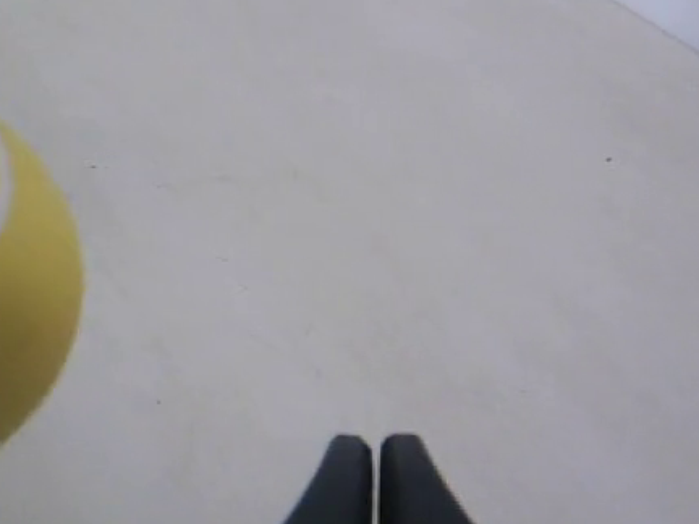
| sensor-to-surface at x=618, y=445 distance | 27.1 centimetres. |
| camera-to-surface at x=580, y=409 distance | 28.1 centimetres. |
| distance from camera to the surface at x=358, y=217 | 34.5 centimetres. |
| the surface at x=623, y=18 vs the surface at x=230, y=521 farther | The surface at x=623, y=18. |
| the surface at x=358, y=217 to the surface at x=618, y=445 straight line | 14.2 centimetres. |
